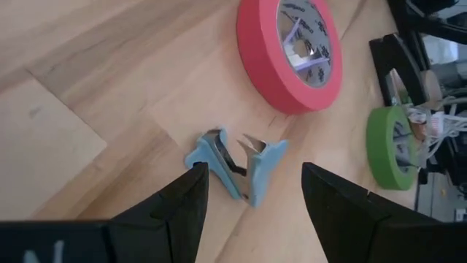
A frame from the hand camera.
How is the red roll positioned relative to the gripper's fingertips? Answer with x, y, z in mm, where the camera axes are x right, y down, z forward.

(31, -48, 65)

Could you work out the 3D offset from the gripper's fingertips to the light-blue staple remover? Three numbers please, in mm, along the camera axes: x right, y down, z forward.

(4, -5, 9)

